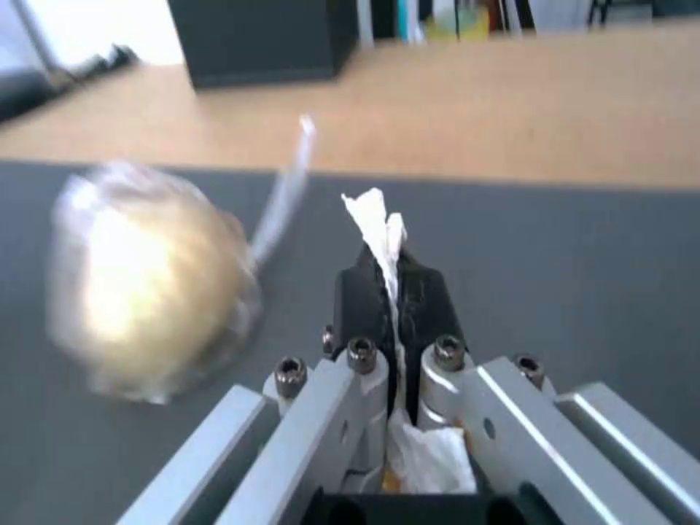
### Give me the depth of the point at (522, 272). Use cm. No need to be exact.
20cm, roughly.

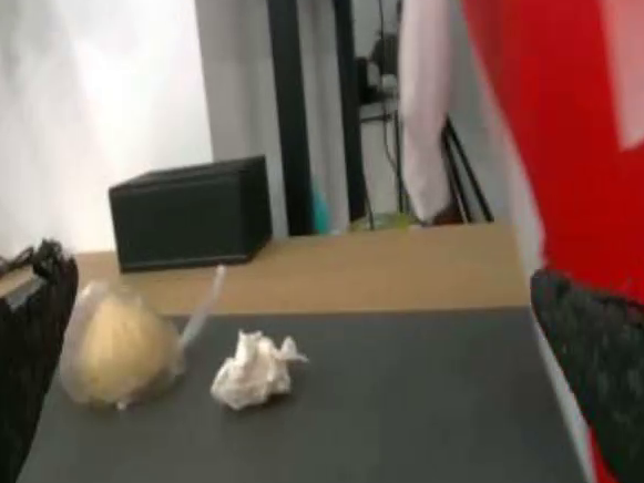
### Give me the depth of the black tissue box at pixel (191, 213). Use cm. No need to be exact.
70cm, roughly.

